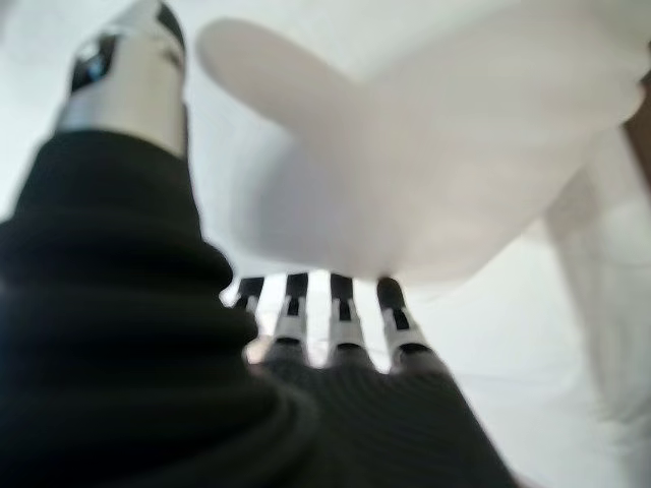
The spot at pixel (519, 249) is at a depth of 31.8 centimetres.
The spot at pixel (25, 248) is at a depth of 5.6 centimetres.
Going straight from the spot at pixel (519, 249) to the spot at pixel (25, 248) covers 37.0 centimetres.
